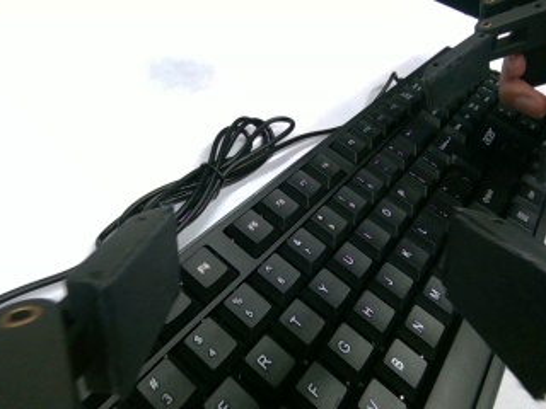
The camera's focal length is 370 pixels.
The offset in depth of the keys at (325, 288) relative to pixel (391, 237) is -0.026m.
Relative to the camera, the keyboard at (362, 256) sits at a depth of 0.160m.
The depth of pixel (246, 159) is 0.201m.
